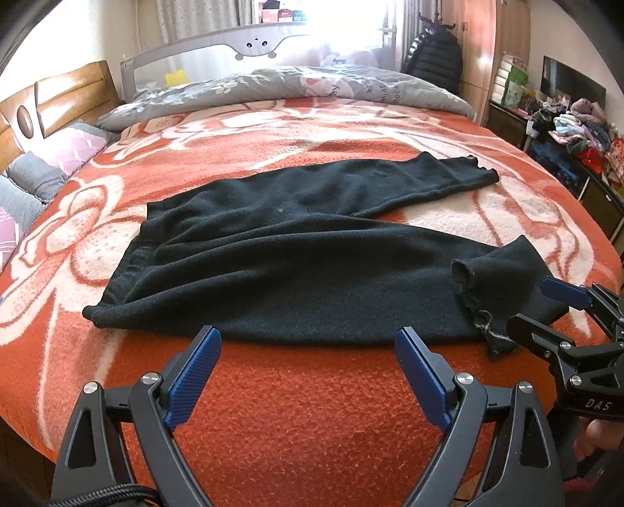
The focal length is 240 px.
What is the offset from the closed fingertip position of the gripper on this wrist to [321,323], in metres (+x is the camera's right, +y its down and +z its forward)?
(0.011, 0.015, 0.057)

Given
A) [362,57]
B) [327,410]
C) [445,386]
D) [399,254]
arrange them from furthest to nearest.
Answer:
[362,57]
[399,254]
[327,410]
[445,386]

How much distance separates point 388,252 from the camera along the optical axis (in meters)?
0.230

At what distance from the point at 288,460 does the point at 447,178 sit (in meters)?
0.420

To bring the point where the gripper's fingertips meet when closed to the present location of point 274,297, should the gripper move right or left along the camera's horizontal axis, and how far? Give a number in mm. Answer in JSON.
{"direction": "left", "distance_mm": 29}

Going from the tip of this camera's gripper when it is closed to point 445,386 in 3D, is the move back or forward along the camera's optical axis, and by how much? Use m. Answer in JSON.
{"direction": "back", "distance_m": 0.065}

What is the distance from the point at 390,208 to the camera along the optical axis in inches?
11.54

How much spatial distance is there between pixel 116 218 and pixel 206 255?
27.2cm

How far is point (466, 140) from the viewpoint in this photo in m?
0.555

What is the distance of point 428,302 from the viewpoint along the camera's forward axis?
7.63 inches

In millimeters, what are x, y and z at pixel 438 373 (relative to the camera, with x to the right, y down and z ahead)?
(49, 42, 73)

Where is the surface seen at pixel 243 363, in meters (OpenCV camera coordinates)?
(-0.050, 0.081, 0.172)

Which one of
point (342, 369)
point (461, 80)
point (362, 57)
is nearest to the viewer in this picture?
point (342, 369)

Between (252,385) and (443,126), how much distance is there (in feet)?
2.905

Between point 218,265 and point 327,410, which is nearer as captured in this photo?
point 327,410

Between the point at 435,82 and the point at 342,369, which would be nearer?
the point at 342,369

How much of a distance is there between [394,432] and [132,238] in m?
0.388

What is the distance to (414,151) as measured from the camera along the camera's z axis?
0.453 metres

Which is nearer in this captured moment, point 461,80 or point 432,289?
point 432,289

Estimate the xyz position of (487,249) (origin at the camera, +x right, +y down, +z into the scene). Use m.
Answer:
(0.218, -0.013, 0.234)

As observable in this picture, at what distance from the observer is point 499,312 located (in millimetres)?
163

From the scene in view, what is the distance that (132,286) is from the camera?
0.723 ft

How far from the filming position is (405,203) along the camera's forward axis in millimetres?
301

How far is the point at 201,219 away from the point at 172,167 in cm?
26.2

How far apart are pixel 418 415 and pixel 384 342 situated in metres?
0.066

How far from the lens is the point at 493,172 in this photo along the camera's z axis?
14.24 inches

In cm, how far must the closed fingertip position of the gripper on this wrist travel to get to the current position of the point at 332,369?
6.2
